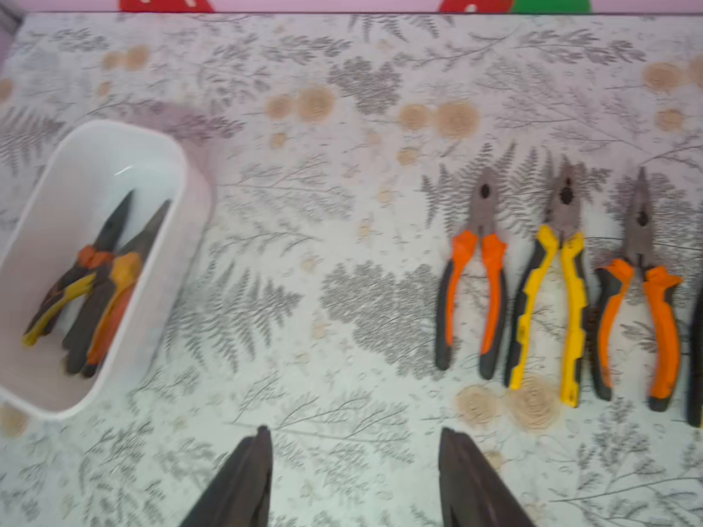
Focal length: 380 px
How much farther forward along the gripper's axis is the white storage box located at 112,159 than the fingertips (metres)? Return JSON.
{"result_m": 0.345}
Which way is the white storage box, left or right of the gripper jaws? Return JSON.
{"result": "left"}
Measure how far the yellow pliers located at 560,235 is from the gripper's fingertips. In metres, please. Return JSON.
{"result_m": 0.271}
